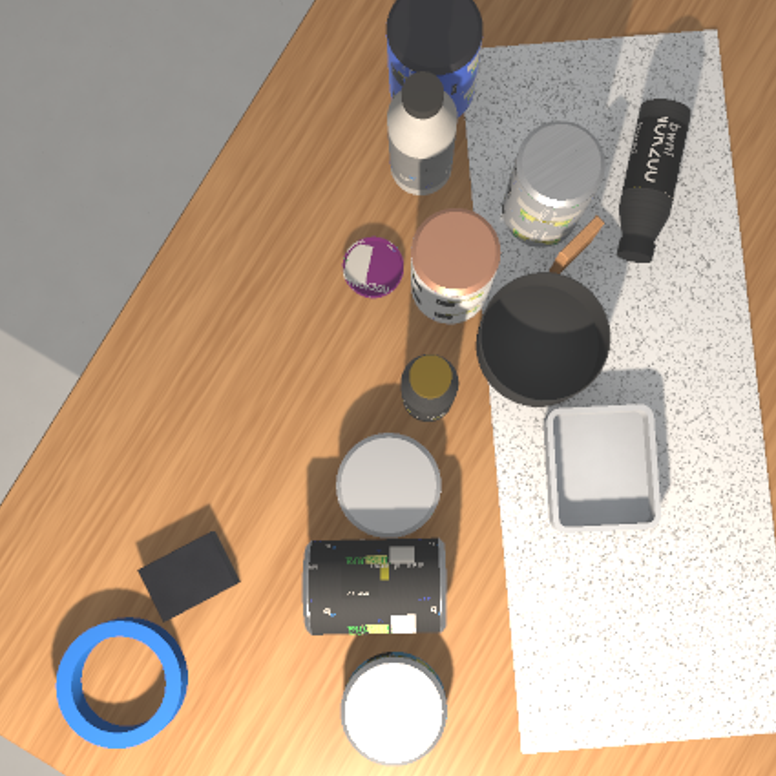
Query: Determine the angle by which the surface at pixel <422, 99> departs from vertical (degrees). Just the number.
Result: 89
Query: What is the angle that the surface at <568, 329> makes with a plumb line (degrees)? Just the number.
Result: 90
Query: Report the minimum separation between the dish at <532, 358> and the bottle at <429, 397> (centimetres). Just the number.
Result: 2.8
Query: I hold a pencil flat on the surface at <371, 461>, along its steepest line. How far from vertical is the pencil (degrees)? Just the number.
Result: 90
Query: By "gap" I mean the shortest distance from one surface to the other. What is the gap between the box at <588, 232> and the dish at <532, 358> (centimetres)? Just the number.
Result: 0.8
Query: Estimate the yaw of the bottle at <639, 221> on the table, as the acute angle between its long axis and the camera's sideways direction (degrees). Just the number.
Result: 77
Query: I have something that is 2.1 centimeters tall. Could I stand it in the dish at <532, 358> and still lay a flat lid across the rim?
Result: Yes.
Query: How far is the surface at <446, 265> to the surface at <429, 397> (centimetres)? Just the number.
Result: 9.9
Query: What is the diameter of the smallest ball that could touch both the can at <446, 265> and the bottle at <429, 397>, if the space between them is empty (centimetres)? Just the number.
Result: 4.1
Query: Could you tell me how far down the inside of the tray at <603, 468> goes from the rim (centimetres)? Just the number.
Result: 1.8
